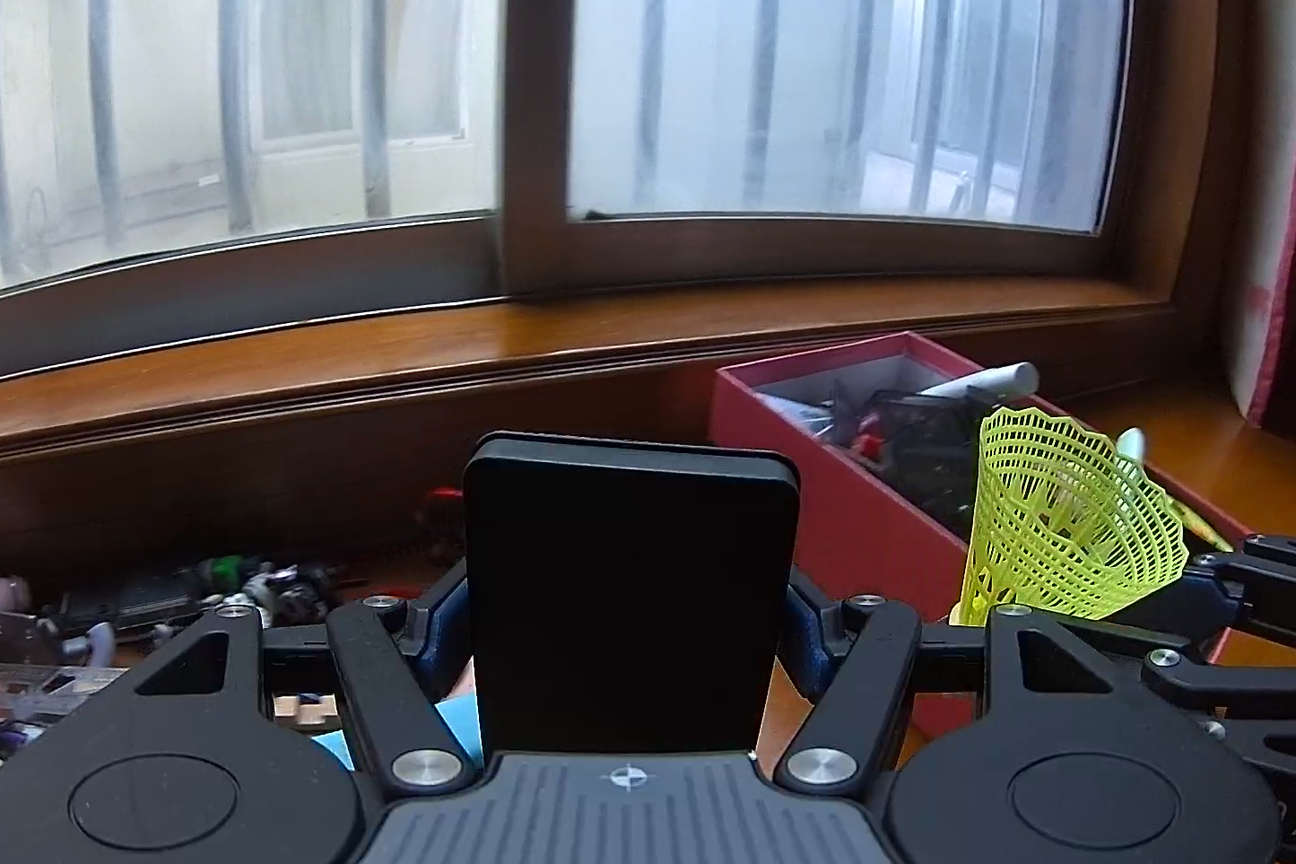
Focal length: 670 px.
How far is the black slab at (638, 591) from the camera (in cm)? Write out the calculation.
True size ~ 5.9 cm
Opposite edges: (469, 597), (786, 587)
Size in pixels = sqrt((786 - 469)**2 + (597 - 587)**2) = 317 px
Distance from the camera = focal length * true size / size in pixels = 670 * 5.9 / 317 = 12.5 cm
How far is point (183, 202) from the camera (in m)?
0.44
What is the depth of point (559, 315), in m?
0.41
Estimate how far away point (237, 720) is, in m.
0.06
